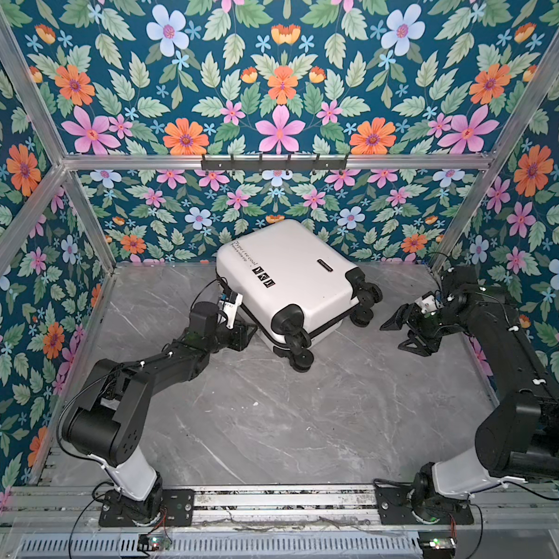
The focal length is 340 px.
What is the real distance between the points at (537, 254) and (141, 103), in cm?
103.3
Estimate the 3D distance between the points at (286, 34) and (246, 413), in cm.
88.4
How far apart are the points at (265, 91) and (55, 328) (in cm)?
83.6
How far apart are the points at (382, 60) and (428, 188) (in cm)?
41.1
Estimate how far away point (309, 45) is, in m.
0.745
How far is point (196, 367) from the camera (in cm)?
70.3
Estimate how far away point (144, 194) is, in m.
1.035
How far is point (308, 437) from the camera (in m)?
0.855
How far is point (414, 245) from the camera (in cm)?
120.9
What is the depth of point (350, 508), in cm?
76.2
